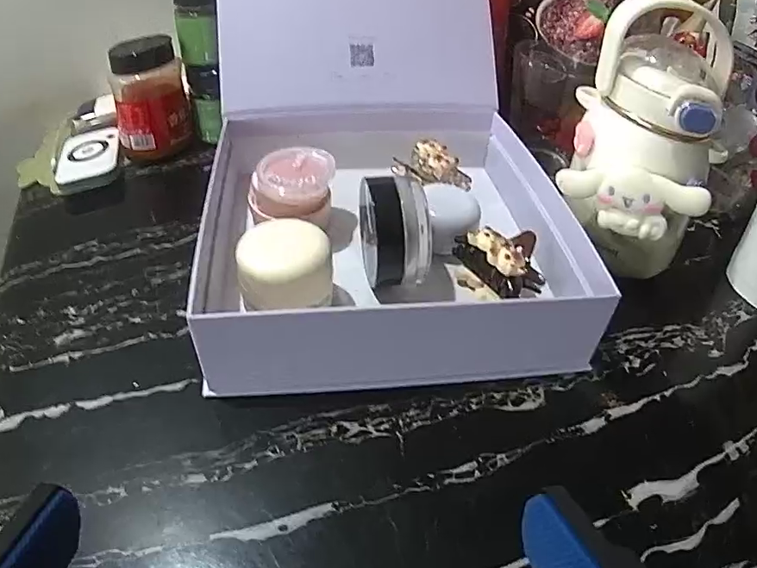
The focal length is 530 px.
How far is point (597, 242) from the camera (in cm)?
31.2
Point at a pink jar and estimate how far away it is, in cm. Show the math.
Location: (291, 181)
Edges: (251, 185), (332, 180)
Size in pixels = √((332 - 251)² + (185 - 180)²) = 81 px
Physical size ≈ 5.3 cm
Distance from the camera = focal length · physical size / size in pixels = 530 · 5.3 / 81 = 34.7 cm
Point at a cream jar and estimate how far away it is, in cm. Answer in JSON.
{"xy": [282, 263], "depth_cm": 27.6}
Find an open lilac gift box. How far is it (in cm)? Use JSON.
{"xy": [406, 342], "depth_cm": 25.8}
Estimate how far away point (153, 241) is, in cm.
38.4
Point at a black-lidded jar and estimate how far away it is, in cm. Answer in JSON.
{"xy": [394, 237], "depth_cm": 28.3}
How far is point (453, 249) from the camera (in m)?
0.327
